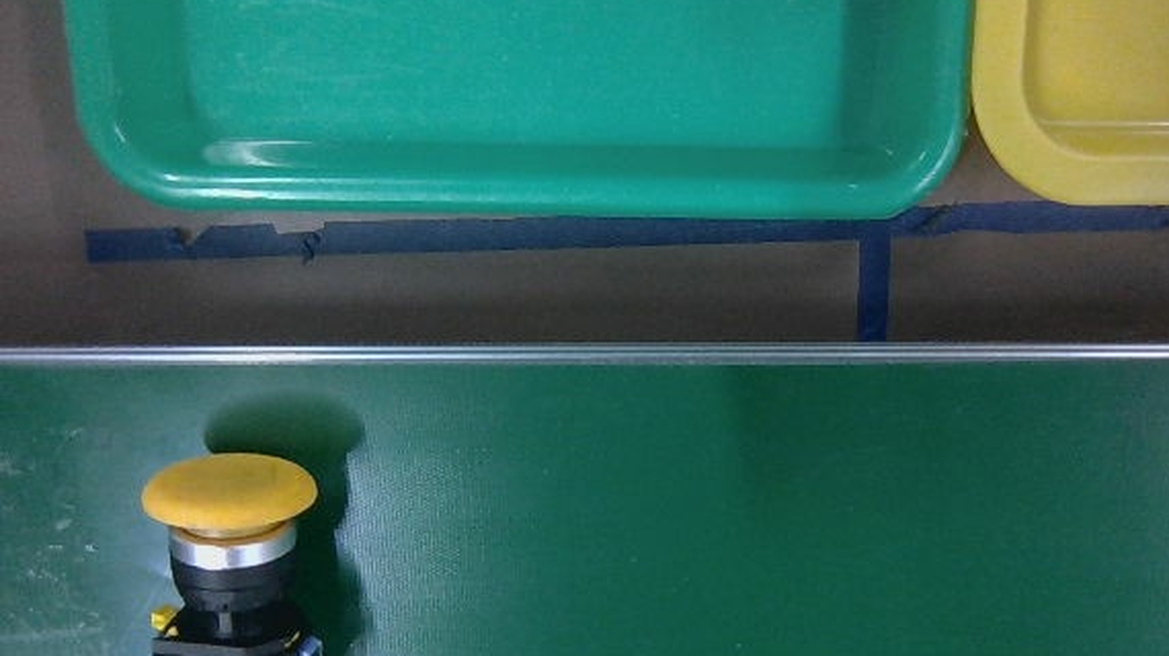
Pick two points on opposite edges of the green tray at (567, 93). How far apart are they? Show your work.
Physical size ≈ 24.9 cm
Opposite edges: (76, 94), (964, 94)
Size in pixels = 964 - 76 = 888 px
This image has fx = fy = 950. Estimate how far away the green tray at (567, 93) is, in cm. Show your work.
Depth = focal length · physical size / size in pixels = 950 · 24.9 / 888 = 26.6 cm
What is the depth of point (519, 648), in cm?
26.2
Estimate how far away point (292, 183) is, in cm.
26.9
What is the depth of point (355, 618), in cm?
25.9
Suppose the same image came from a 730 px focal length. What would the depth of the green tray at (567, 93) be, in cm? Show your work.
Depth = focal length · physical size / size in pixels = 730 · 24.9 / 888 = 20.5 cm
